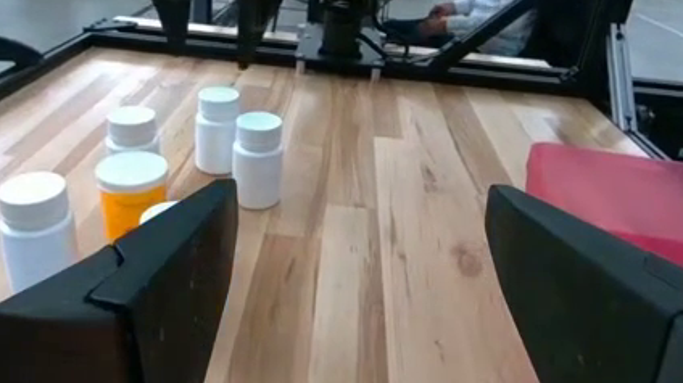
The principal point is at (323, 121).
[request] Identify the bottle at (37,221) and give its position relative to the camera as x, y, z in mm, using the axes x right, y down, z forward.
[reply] (-160, 57, 291)
